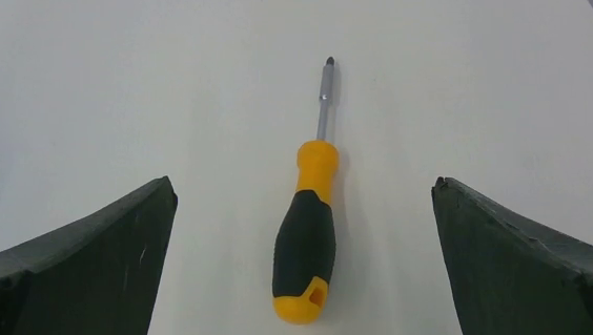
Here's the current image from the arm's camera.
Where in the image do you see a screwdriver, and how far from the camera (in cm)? (306, 241), 24 cm
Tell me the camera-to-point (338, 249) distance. 27 cm.
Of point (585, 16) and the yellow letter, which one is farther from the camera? No yellow letter visible.
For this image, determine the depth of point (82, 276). 9 cm.
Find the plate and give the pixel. Not in frame.
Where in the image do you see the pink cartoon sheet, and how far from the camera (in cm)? Not visible.
